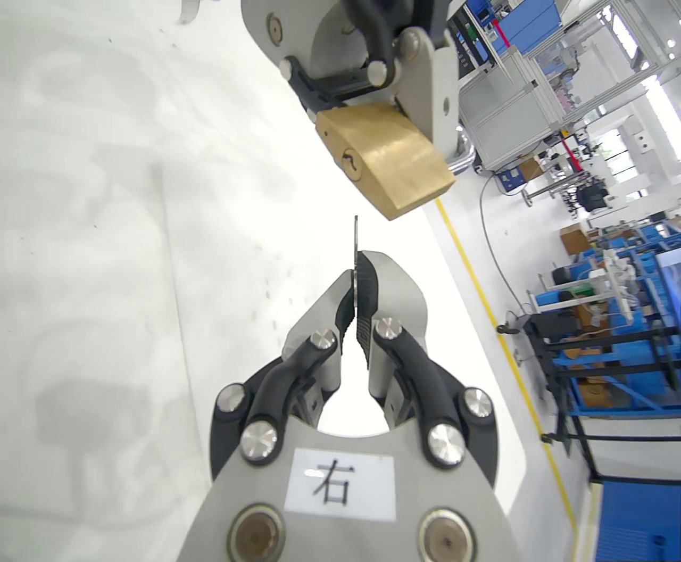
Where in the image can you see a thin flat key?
(356, 239)

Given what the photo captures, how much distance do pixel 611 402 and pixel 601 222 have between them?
4810 millimetres

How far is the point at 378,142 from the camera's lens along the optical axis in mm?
86

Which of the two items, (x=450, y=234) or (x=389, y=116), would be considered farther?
(x=450, y=234)

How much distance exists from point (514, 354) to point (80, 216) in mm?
2490

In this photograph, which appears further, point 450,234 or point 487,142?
point 487,142

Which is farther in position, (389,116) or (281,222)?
(281,222)

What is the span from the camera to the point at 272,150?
31.2 centimetres

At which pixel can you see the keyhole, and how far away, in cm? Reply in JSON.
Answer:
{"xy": [349, 159], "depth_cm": 8.8}

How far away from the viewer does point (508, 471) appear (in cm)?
39.5

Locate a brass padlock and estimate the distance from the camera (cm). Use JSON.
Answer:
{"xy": [386, 157], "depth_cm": 8.5}

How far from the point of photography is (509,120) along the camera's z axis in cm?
248.6

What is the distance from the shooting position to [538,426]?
1837 mm

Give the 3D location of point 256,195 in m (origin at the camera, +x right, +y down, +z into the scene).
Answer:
(-0.098, -0.080, 0.281)

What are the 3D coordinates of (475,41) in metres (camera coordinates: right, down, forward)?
(1.187, -2.048, 2.189)

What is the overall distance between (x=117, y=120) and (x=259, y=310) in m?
0.23

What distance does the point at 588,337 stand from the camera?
6.897 feet

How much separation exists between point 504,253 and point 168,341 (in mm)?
2929

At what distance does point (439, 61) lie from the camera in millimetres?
81

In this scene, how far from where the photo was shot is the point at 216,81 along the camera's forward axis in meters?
0.30
